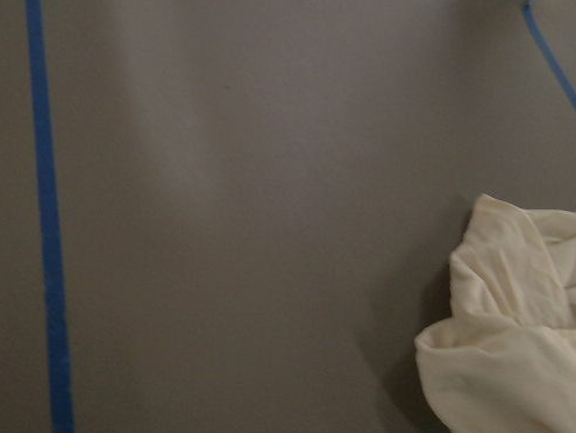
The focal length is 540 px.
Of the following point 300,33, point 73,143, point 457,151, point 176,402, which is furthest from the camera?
point 300,33

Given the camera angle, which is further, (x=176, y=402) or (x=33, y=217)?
(x=33, y=217)

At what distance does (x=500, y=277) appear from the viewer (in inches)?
13.58

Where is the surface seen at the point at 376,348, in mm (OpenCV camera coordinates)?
(50, 75, 307)

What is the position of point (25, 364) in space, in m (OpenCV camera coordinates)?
(-0.131, 0.074, 0.268)

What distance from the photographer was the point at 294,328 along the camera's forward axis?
11.93 inches

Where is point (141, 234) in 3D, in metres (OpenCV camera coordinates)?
(-0.084, 0.010, 0.311)

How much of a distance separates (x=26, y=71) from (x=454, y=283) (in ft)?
0.990

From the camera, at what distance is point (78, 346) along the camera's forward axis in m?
0.277

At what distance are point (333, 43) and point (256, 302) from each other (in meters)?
0.216

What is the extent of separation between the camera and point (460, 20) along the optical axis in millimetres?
453

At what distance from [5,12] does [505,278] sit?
0.377 metres

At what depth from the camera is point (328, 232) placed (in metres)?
0.335

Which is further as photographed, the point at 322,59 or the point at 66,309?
the point at 322,59

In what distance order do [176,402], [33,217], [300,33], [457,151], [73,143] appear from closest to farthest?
[176,402] < [33,217] < [73,143] < [457,151] < [300,33]

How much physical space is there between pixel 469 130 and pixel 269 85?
0.150 m

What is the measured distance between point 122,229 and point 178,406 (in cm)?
10.4

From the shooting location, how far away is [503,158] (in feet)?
1.282

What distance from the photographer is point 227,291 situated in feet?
1.002

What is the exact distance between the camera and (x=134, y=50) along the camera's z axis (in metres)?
0.372

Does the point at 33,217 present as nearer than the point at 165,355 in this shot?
No

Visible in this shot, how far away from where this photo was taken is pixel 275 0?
0.422m

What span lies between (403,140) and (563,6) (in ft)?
0.797
